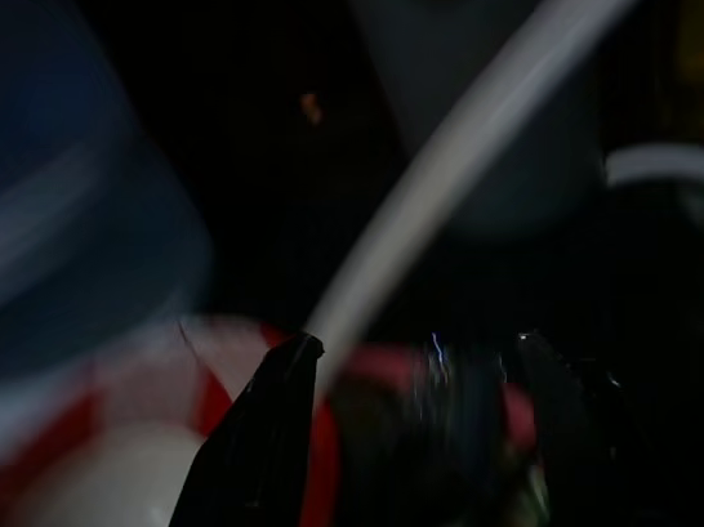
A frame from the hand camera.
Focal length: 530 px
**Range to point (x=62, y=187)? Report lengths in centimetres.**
~26.3 centimetres

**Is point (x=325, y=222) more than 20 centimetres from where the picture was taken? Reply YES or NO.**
YES

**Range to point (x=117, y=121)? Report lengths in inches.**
~11.9 inches

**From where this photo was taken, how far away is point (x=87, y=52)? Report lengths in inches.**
~12.1 inches

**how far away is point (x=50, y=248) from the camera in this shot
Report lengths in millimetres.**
~259 millimetres

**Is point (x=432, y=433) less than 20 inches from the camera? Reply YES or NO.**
YES

